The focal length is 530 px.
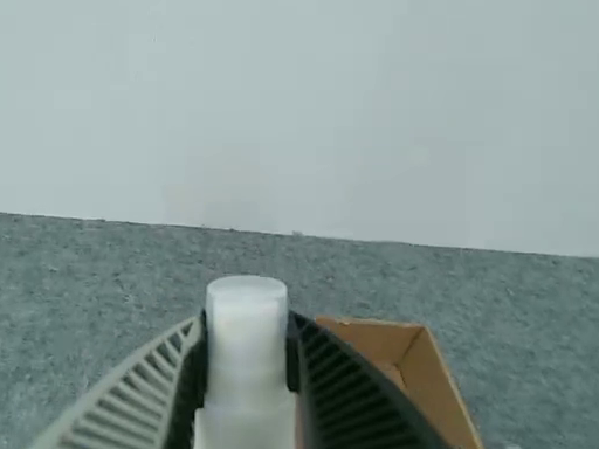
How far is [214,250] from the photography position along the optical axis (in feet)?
1.582

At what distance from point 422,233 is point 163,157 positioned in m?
0.283

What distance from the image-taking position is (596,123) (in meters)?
0.512

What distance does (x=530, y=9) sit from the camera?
1.419 feet

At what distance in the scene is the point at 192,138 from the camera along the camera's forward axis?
45.2 centimetres

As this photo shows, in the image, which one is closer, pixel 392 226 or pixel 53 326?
pixel 53 326

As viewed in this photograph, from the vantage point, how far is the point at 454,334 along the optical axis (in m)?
0.488

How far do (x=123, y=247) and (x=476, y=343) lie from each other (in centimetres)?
32.8

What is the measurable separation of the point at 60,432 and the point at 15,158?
410mm

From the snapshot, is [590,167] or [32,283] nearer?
[32,283]

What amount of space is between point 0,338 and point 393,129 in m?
0.356

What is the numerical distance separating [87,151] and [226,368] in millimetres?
369

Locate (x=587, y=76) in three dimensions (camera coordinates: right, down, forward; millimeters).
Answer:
(251, -129, 479)

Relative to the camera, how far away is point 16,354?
1.135ft

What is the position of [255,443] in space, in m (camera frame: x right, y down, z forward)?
(-0.011, 0.054, 0.127)

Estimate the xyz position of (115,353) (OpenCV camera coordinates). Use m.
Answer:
(-0.130, 0.091, 0.366)

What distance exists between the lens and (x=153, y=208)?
48.7 cm

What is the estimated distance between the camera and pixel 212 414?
12.6 cm

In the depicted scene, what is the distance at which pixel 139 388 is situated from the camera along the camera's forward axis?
0.096m

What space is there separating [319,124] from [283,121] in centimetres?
3.2
